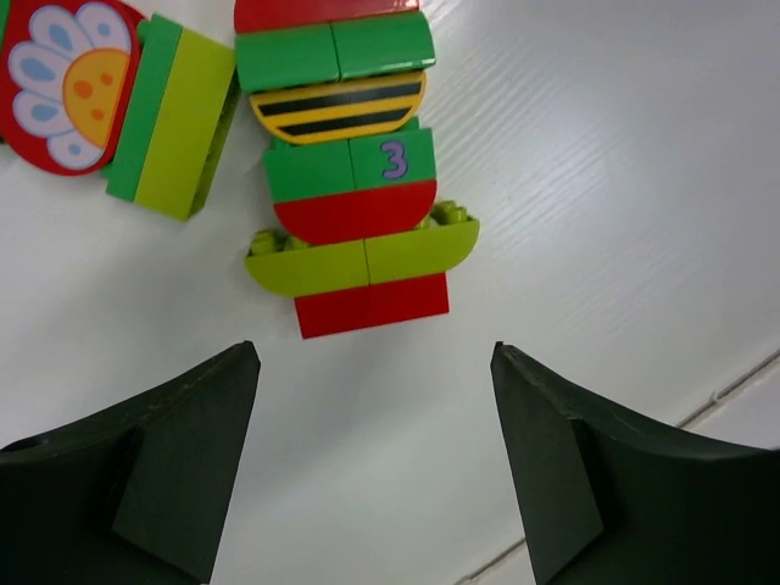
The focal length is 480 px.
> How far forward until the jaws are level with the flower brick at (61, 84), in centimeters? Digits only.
7.1
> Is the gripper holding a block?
No, the gripper isn't holding anything.
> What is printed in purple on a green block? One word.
Three
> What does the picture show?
Colourful toy building blocks lie on a pale surface, with two dark gripper fingers reaching in from the bottom.
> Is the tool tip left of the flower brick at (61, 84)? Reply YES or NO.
NO
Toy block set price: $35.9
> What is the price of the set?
It's $35.9.
